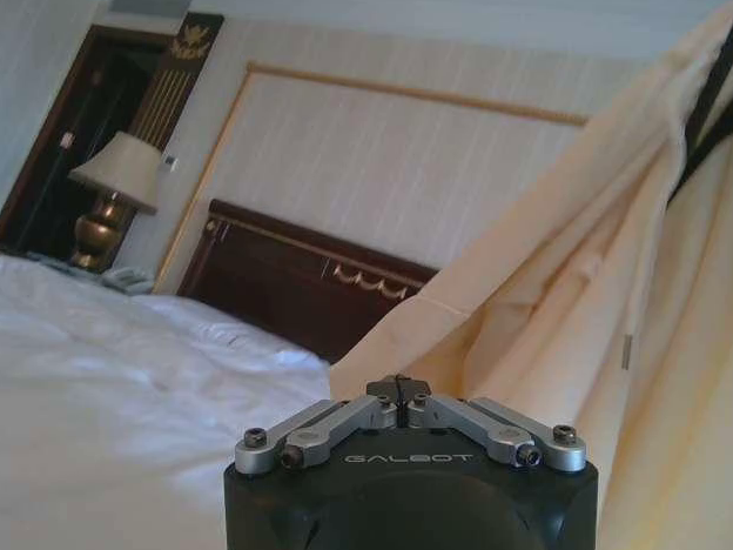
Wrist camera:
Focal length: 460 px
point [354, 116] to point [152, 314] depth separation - 0.79 meters
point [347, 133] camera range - 2.30 meters
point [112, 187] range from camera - 2.25 meters
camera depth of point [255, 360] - 1.24 meters
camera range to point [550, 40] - 2.04 meters
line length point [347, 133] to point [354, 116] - 0.09 meters
